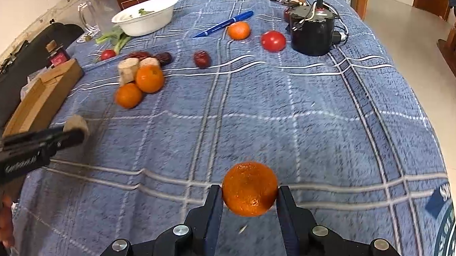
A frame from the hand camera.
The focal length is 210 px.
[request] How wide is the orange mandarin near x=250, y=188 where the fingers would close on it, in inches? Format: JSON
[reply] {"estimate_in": 1.2}
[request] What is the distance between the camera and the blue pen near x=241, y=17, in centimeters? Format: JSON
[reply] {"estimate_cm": 33.2}
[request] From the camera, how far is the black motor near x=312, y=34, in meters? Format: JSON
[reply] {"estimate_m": 0.219}
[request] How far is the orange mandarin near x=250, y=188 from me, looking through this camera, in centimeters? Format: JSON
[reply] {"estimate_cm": 10.9}
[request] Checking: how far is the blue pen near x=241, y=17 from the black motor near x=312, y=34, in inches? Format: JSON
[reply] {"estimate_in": 6.8}
